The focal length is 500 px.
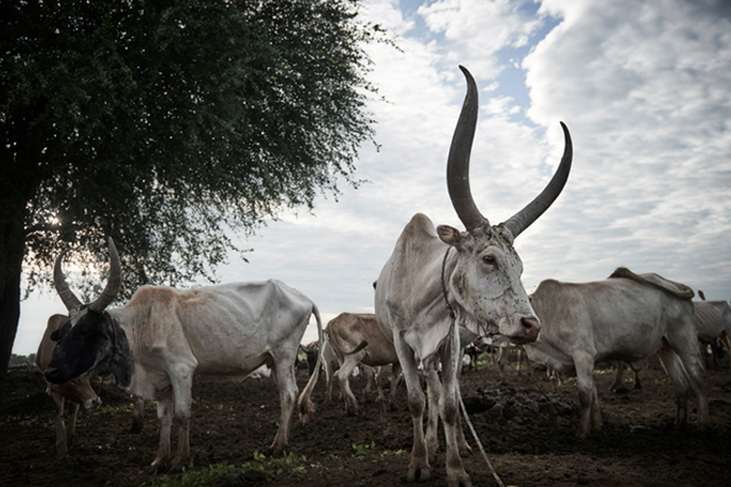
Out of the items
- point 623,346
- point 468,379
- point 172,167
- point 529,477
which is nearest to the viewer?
point 529,477

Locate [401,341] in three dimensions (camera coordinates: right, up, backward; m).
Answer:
(0.35, -0.96, -4.91)

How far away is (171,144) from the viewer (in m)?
11.3

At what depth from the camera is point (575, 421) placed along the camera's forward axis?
26.4 feet

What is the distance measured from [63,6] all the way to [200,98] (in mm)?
3025

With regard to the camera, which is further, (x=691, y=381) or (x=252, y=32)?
(x=252, y=32)

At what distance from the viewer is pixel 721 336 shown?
15.9 metres

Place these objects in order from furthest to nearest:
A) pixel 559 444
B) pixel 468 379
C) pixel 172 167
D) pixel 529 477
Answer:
1. pixel 468 379
2. pixel 172 167
3. pixel 559 444
4. pixel 529 477

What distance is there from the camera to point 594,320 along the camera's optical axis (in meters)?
7.76

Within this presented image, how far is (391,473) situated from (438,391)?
2.92ft

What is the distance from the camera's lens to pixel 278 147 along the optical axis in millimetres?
13438

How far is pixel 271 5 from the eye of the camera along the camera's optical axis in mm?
13609

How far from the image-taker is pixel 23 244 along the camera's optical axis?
406 inches

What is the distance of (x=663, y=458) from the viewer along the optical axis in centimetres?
585

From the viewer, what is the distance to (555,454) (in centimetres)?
607

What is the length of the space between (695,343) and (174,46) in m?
11.1

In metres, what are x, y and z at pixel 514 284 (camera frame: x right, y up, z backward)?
(1.11, -0.30, -3.75)

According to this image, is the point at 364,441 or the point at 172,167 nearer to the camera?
the point at 364,441

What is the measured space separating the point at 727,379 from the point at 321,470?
1338 centimetres

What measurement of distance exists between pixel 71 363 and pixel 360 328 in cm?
654

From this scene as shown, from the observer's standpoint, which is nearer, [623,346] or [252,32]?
[623,346]

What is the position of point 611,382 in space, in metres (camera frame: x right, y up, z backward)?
(6.70, -3.78, -13.73)

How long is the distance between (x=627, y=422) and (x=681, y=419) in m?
0.78
